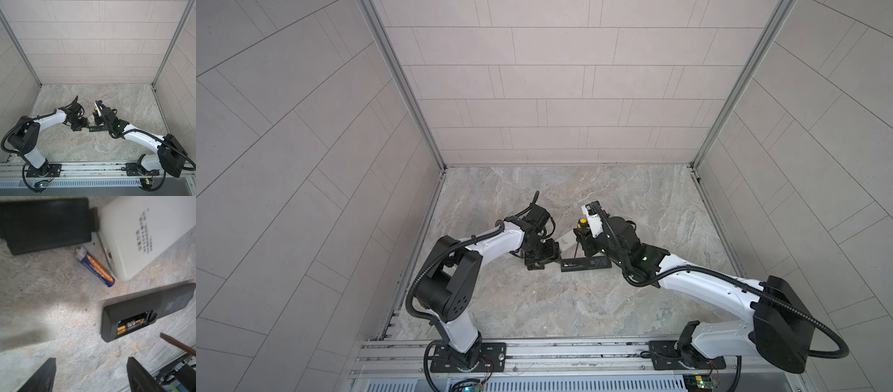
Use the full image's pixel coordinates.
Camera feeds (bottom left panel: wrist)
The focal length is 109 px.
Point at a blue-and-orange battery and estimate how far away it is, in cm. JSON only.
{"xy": [94, 267], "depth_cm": 8.4}
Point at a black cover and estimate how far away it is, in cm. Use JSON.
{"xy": [42, 224], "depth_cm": 6.5}
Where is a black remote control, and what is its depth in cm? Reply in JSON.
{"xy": [174, 301], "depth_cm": 16.3}
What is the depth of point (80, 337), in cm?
12.4
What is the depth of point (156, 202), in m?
0.076
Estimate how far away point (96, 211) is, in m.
0.069
